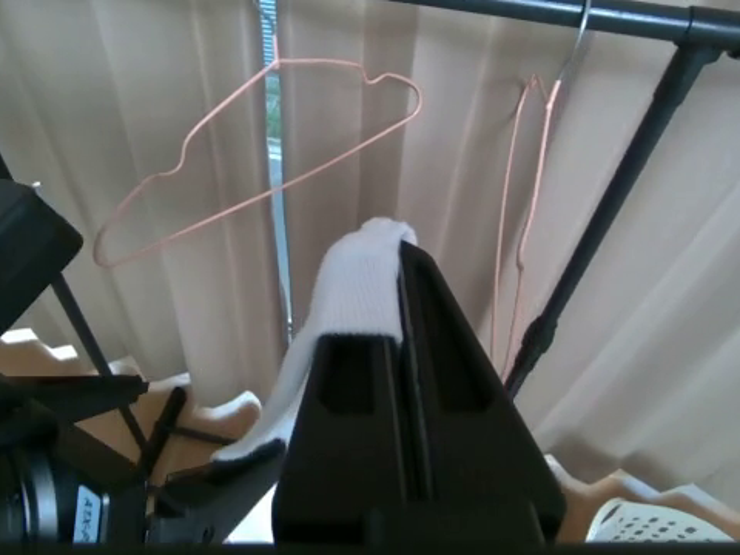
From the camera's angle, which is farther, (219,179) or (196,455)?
(196,455)

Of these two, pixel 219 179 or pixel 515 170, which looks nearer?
pixel 515 170

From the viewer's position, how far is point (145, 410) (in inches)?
54.15

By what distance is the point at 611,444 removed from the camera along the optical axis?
116.2 centimetres

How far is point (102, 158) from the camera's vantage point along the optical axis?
2.751 ft

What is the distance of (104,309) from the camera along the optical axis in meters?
1.241

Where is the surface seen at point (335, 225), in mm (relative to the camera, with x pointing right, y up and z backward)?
(-59, 89, -866)

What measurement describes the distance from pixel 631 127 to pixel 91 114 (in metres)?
0.783

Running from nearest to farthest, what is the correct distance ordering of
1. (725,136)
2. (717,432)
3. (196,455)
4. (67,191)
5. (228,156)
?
(725,136) < (228,156) < (67,191) < (717,432) < (196,455)

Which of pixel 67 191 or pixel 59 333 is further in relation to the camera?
pixel 59 333

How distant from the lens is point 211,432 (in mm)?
1354

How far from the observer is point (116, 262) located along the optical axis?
104.3 cm

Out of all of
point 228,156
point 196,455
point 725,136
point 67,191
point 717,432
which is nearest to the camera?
point 725,136

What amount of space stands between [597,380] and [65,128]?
42.81 inches

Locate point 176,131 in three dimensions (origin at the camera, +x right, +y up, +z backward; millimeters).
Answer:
(-298, 225, -764)

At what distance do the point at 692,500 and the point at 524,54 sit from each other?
128.7 centimetres

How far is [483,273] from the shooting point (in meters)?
0.868

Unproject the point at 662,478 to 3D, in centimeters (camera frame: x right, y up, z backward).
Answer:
(73.1, -50.5, -128.1)

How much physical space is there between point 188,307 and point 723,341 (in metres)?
0.995

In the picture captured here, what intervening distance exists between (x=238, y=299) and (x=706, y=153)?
868mm

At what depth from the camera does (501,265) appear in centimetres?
82.9

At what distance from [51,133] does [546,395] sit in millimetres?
1077

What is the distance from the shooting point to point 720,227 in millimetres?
717
